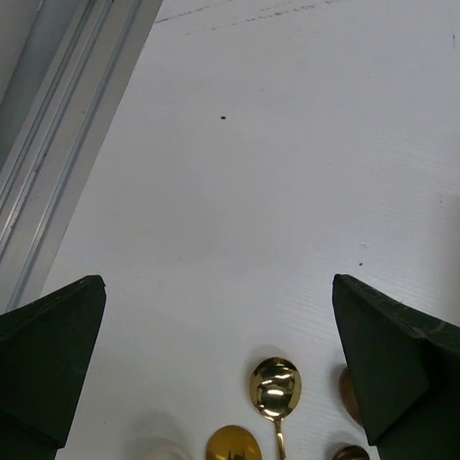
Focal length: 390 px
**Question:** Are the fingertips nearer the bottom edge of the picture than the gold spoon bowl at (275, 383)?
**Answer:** No.

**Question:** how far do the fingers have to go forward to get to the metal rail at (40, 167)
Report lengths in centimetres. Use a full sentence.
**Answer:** The metal rail at (40, 167) lies ahead of the gripper tips, along the gripper axis, by 20.2 centimeters.

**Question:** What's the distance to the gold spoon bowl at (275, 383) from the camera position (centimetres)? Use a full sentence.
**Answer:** The depth of the gold spoon bowl at (275, 383) is 27.2 centimeters.

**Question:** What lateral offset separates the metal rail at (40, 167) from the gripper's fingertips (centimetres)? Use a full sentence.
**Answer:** The lateral offset of the metal rail at (40, 167) from the gripper fingertips is 17.4 centimeters left.

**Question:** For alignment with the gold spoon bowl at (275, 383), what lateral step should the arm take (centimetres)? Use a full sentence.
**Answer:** Taken left-right from the claw, the gold spoon bowl at (275, 383) is located 3.8 centimeters right.

